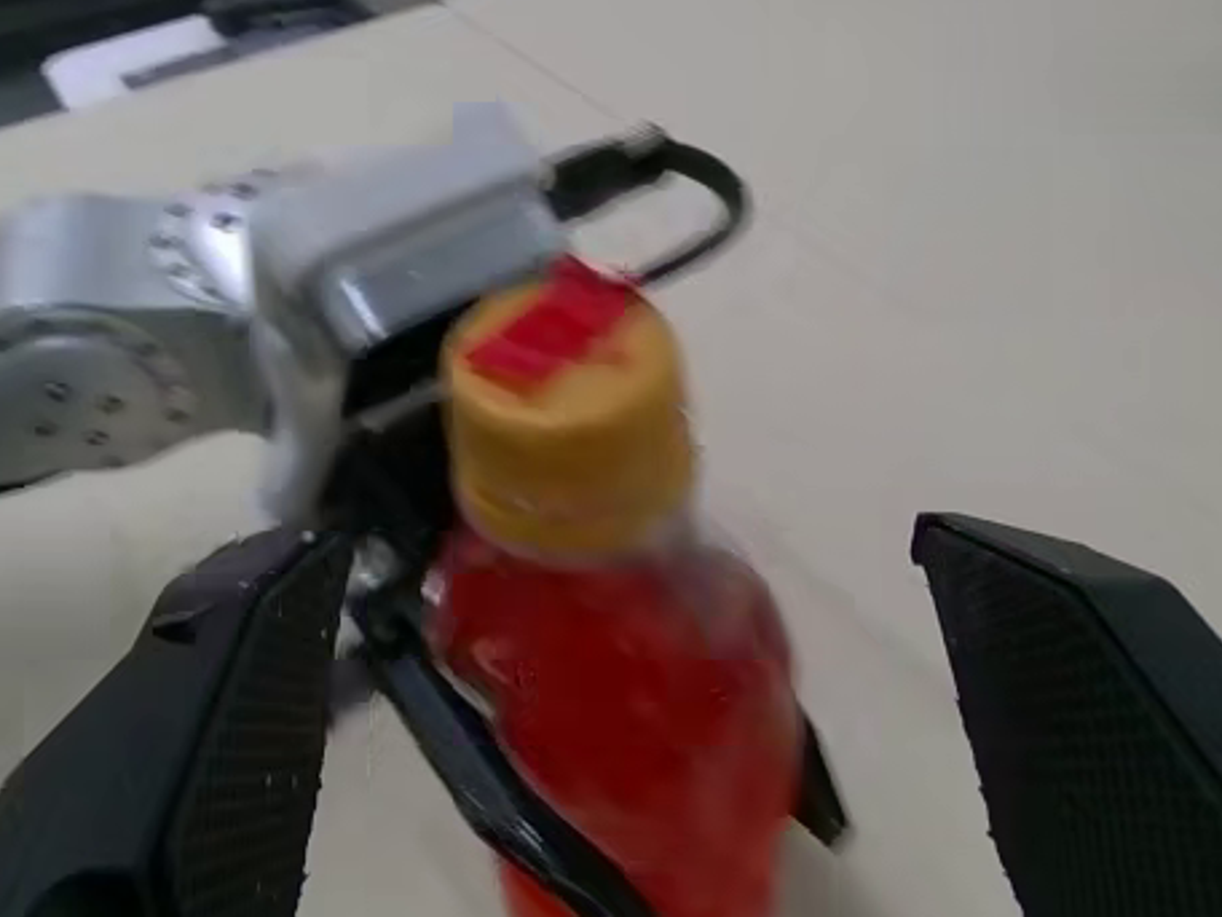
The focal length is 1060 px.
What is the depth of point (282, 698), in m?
0.08
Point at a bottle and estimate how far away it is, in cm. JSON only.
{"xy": [620, 644], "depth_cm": 13.8}
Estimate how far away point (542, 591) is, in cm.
13.6
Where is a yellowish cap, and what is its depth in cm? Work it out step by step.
Location: (572, 459)
Endpoints: (448, 427), (683, 409)
Size in the image = √((683 − 448)² + (427 − 409)²) = 236 px
Physical size ≈ 2.8 cm
Depth = focal length × physical size ÷ size in the image = 1060 × 2.8 ÷ 236 = 12.6 cm
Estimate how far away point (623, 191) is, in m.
0.18
